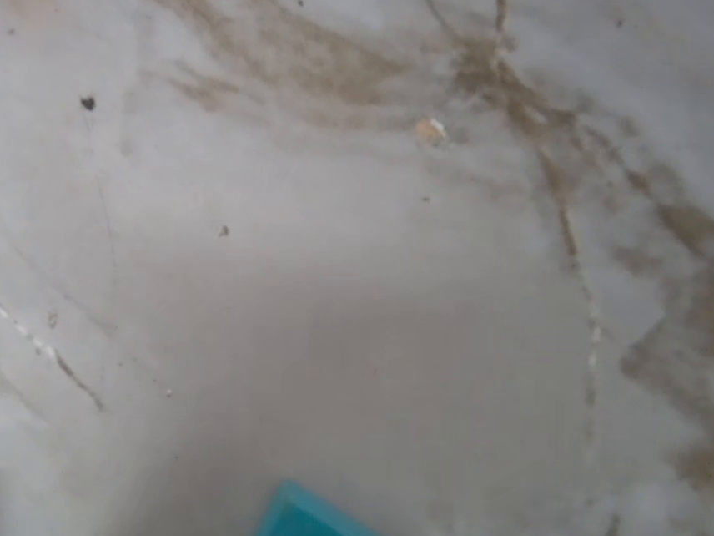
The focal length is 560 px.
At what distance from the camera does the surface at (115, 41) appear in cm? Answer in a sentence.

The z-distance from the camera to the surface at (115, 41) is 10.5 cm.

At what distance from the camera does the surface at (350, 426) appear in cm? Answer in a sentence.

The z-distance from the camera to the surface at (350, 426) is 10.0 cm.

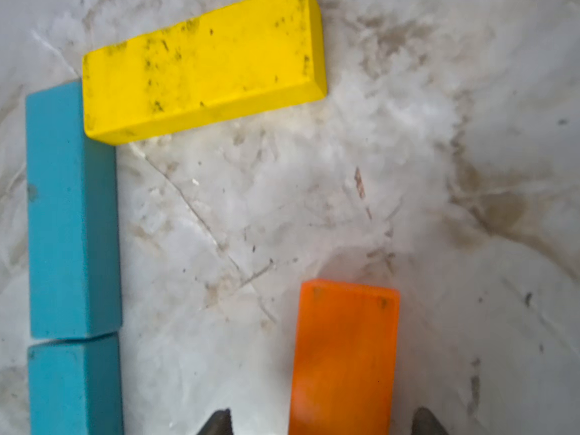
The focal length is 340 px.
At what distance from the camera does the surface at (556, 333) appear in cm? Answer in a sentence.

The z-distance from the camera to the surface at (556, 333) is 8.4 cm.

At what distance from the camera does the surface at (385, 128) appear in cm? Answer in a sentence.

The z-distance from the camera to the surface at (385, 128) is 10.6 cm.

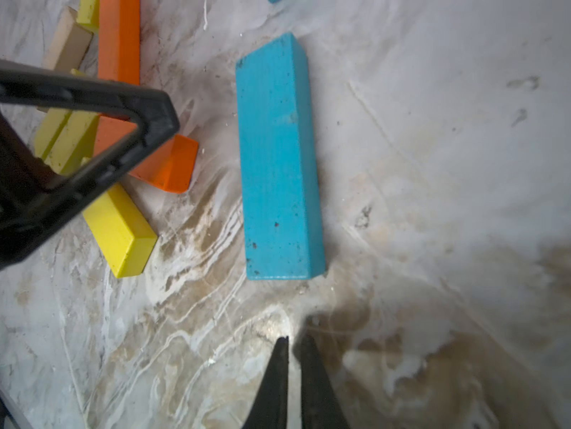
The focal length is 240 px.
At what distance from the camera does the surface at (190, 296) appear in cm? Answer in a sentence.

The z-distance from the camera to the surface at (190, 296) is 13.5 cm.

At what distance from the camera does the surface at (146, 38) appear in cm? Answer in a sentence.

The z-distance from the camera to the surface at (146, 38) is 17.5 cm.

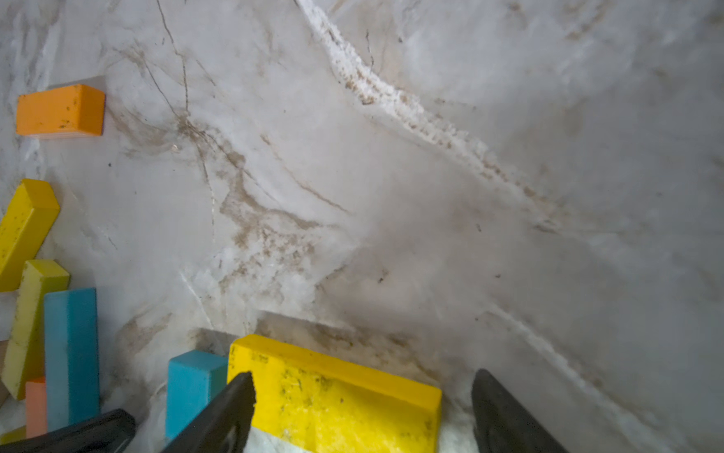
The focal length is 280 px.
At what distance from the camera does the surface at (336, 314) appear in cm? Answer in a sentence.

The z-distance from the camera to the surface at (336, 314) is 11.8 cm.

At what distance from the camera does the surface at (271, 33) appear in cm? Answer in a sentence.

The z-distance from the camera to the surface at (271, 33) is 13.9 cm.

